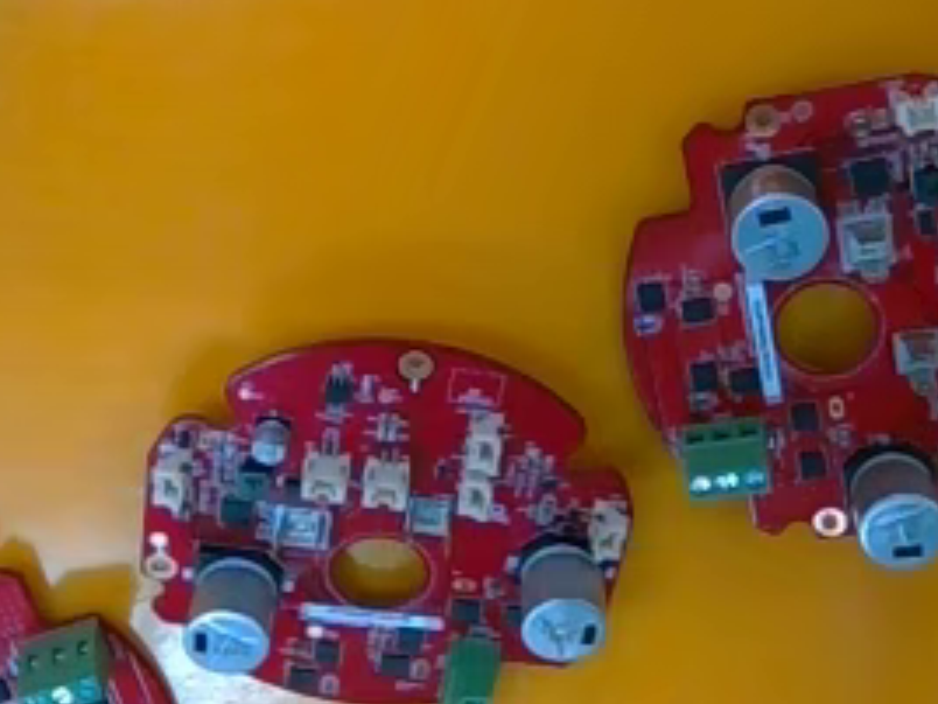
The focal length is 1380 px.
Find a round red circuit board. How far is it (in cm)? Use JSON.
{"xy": [460, 474], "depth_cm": 25.4}
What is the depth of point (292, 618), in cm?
27.2
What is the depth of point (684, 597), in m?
0.282
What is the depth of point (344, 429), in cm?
25.1
